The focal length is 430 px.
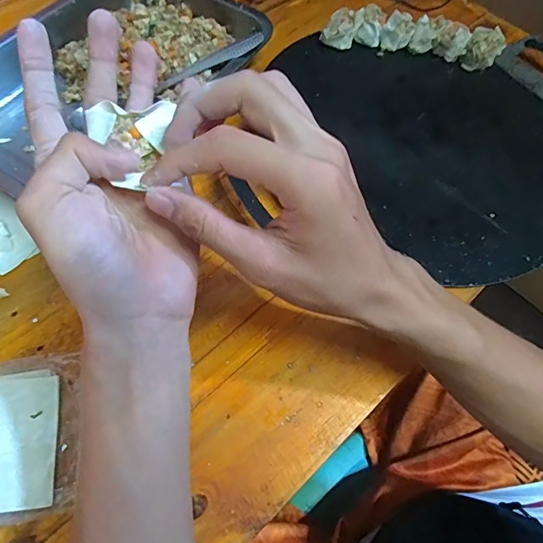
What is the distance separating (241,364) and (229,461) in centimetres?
6.7

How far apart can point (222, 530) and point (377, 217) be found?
10.74 inches

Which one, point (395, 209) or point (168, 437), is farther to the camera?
point (395, 209)

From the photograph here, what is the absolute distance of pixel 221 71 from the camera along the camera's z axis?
16.70 inches

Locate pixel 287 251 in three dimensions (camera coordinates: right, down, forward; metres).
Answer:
(0.008, -0.010, 0.213)

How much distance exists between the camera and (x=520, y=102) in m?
0.462

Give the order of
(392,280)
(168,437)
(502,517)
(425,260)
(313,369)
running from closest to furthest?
(168,437)
(392,280)
(313,369)
(425,260)
(502,517)

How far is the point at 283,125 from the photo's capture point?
209 mm

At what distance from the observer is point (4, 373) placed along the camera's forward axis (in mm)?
291

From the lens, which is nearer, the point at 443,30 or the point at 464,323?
the point at 464,323

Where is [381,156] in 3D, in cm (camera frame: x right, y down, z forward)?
(10.8, -11.2, 42.0)

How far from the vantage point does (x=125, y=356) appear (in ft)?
0.690

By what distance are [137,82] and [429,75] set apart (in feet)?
1.158

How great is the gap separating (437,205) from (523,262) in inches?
3.44

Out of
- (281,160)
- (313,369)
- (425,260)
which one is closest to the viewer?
(281,160)

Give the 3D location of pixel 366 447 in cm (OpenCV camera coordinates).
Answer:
(13.4, 24.8, 60.8)

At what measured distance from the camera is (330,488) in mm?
588

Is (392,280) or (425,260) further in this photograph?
(425,260)

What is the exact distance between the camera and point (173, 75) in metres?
0.421

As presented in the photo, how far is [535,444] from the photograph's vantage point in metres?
0.286

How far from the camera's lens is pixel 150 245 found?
22.5 cm

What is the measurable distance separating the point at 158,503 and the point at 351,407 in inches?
5.98

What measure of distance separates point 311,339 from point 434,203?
0.180 metres
